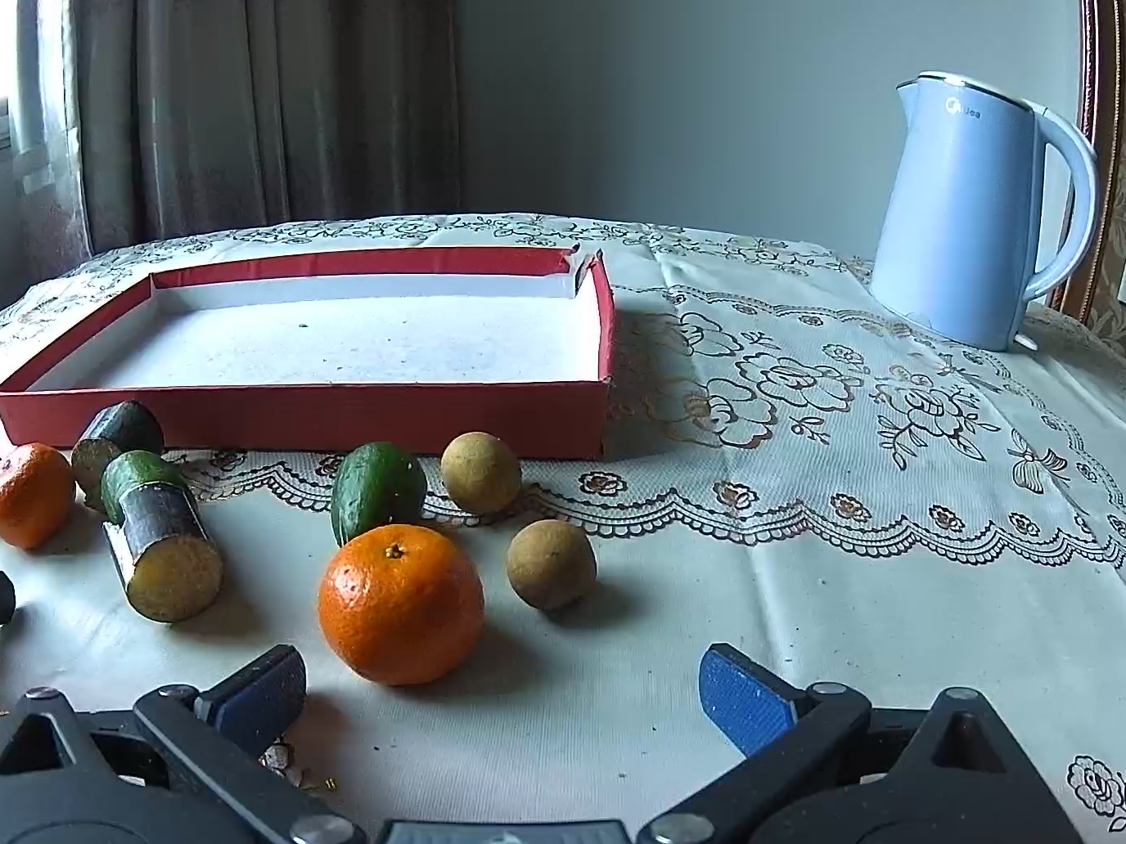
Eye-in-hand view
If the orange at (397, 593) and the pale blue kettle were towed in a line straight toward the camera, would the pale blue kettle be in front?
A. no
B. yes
A

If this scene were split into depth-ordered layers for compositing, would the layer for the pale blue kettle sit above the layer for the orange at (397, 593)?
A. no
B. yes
A

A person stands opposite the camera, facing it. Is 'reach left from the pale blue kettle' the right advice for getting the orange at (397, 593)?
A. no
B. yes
A

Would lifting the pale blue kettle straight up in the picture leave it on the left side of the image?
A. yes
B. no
B

